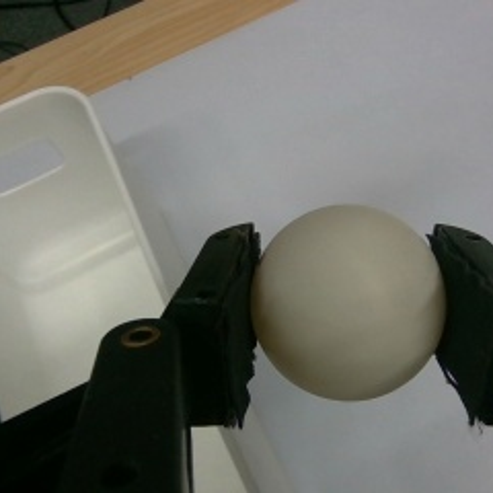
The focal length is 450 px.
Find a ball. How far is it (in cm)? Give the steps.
Position in the image: (348, 298)
Opposite edges: (251, 302), (444, 302)
Span in the image = 444 - 251 = 193 px
True span ≈ 3.9 cm
Depth = focal length * true span / span in the image = 450 * 3.9 / 193 = 9.1 cm
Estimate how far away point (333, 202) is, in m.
0.264
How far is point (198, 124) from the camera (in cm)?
29.4
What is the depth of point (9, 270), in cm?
24.6
